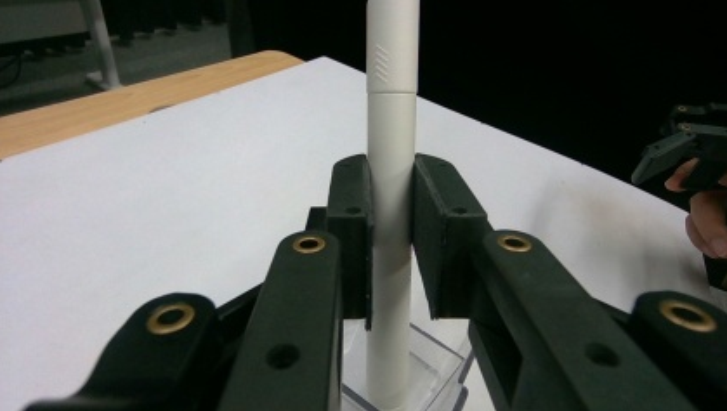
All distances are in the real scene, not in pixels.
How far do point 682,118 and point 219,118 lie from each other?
1.264ft

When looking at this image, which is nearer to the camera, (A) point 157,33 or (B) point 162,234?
(B) point 162,234

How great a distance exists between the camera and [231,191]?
11.93 inches

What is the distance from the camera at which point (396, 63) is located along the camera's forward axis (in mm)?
93

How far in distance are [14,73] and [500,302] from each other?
2295 millimetres

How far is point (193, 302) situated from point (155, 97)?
442 millimetres

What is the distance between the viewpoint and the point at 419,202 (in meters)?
0.095

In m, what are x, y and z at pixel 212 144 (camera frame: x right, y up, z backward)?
(-0.138, 0.056, -0.345)

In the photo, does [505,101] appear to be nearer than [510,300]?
No

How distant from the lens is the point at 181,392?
48mm

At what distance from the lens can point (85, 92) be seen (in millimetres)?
1618

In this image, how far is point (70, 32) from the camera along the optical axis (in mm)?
1463

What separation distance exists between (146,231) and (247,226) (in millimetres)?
66

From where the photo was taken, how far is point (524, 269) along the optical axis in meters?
0.067

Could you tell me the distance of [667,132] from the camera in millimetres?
256

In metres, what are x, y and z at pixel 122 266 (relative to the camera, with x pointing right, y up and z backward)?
(-0.150, -0.038, -0.233)

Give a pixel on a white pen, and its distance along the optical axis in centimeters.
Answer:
(391, 170), 9.5 centimeters

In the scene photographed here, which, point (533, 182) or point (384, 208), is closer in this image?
point (384, 208)
